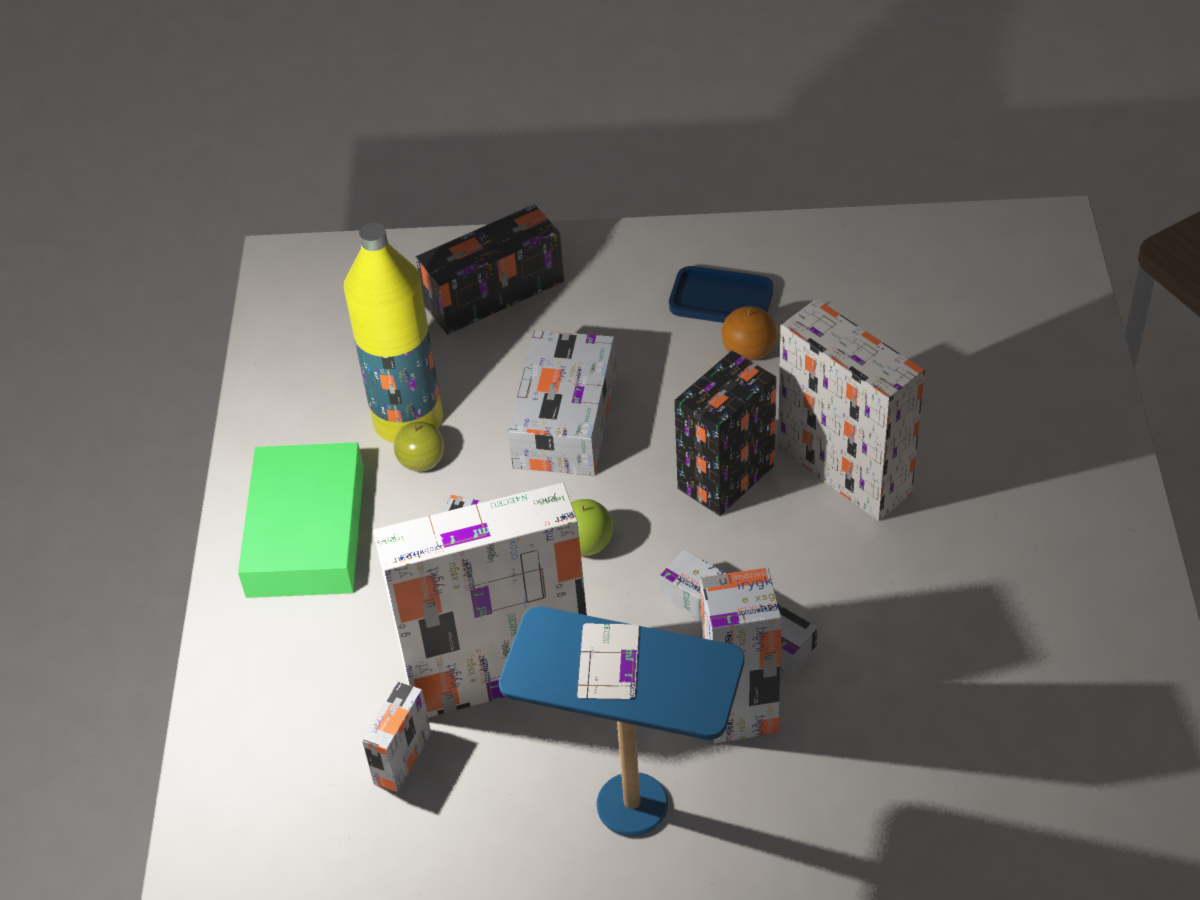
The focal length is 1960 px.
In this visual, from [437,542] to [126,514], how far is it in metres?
1.587

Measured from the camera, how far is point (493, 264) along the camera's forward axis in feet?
8.141

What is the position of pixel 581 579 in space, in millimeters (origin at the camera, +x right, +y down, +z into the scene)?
(-19, 134, 2032)

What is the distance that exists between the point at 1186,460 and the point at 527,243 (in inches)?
55.72

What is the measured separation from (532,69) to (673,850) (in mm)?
2466

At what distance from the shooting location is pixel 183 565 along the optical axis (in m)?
3.315

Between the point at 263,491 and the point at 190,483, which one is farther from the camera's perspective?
the point at 190,483

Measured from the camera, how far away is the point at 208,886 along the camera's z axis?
2015 mm

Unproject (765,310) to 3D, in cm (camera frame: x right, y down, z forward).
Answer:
(21.1, -17.8, 250.3)

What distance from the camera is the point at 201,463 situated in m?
3.465

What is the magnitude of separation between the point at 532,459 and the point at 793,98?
1907mm

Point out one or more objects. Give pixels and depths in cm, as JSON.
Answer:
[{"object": "bottle", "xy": [391, 336], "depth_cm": 226.1}]

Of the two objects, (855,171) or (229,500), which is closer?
(229,500)

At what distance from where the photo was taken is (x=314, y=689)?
2.170 meters

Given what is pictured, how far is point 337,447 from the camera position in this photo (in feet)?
7.671

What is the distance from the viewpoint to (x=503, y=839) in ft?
6.670

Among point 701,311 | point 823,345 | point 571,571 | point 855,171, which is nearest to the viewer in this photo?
point 571,571

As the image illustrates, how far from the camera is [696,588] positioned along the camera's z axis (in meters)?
2.181
